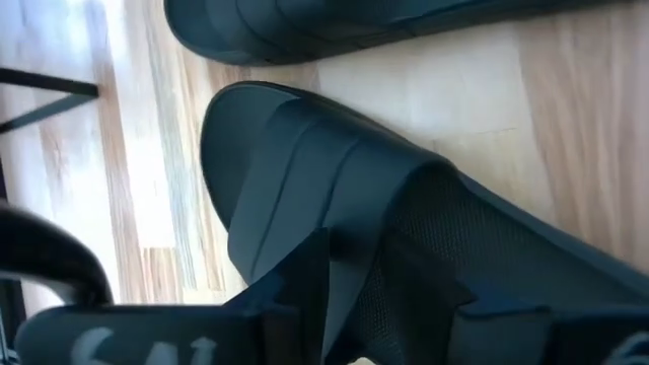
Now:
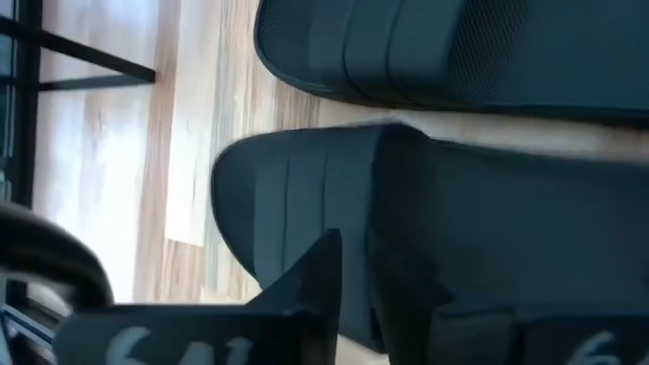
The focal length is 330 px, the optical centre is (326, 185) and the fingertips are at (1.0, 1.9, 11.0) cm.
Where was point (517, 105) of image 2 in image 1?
[423, 15]
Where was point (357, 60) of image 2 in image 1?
[250, 8]
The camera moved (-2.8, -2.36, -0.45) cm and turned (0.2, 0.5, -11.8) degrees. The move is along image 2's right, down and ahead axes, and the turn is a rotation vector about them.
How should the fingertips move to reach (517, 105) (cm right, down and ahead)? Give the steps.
Same point in image 1: (423, 15)
Lens distortion: small
Without the rotation = (423, 15) rotated by (-0.2, -0.5, 11.8) degrees = (452, 40)
Shift in x = 452 - 517 = -65 px
Pixels from centre = 452 - 326 = 126 px
Depth = (focal length * move right - pixels from centre * move ahead) / shift = (330 * (-2.8) - 126 * (-0.45)) / (-65) = (-924 - (-56.7)) / (-65) = -867.3 / (-65) = 13.3 cm
Right of the camera = (x - centre x) * depth / focal length = (517 - 326) * 13.3 / 330 = 7.7 cm
Down from the camera = (y - centre y) * depth / focal length = (105 - 185) * 13.3 / 330 = -3.2 cm
From the fingertips = (right, down, depth) - fingertips = (7.7, -3.2, 13.3) - (1.0, 1.9, 11.0) = (6.7, -5.1, 2.3) cm
Between the fingers? no
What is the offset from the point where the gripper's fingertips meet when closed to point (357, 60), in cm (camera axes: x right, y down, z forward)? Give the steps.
Same point in image 1: (250, 8)
Lens distortion: small
Without the rotation = (250, 8) rotated by (-0.2, -0.5, 11.8) degrees = (285, -3)
Shift in x = 285 - 357 = -72 px
Pixels from centre = 285 - 326 = -41 px
Depth = (focal length * move right - pixels from centre * move ahead) / shift = (330 * (-2.8) - (-41) * (-0.45)) / (-72) = (-924 - 18.45) / (-72) = -942.45 / (-72) = 13.1 cm
Right of the camera = (x - centre x) * depth / focal length = (357 - 326) * 13.1 / 330 = 1.2 cm
Down from the camera = (y - centre y) * depth / focal length = (60 - 185) * 13.1 / 330 = -5.0 cm
From the fingertips = (right, down, depth) - fingertips = (1.2, -5.0, 13.1) - (1.0, 1.9, 11.0) = (0.2, -6.9, 2.1) cm
Between the fingers? no
